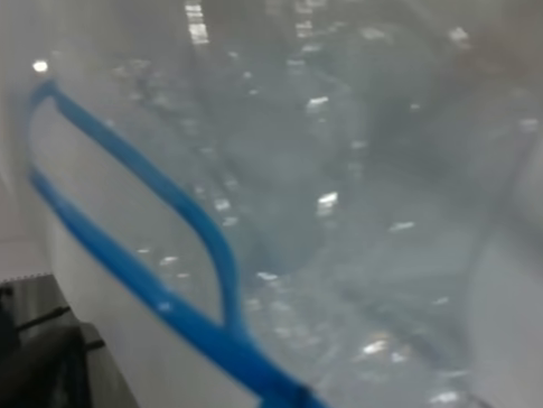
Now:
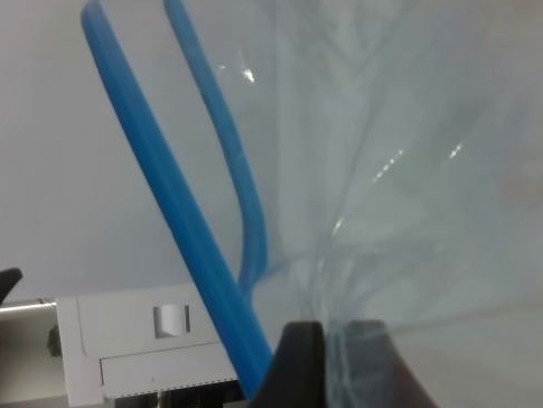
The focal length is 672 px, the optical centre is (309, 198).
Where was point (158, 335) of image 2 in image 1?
out of view
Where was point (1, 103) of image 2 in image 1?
out of view
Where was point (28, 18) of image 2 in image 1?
out of view
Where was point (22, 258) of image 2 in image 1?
out of view
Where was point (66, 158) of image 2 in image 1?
out of view
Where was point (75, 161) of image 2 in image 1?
out of view
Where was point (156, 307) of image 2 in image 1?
out of view
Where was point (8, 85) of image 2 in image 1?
out of view
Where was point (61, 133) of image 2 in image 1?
out of view
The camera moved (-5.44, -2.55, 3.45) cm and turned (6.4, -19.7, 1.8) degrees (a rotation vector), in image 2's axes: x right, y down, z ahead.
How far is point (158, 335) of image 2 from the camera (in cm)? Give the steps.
In image 1: out of view, so can't triangulate
Depth ≈ 151.8 cm
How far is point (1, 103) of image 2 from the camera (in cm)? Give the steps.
In image 1: out of view, so can't triangulate
Depth ≈ 84.2 cm
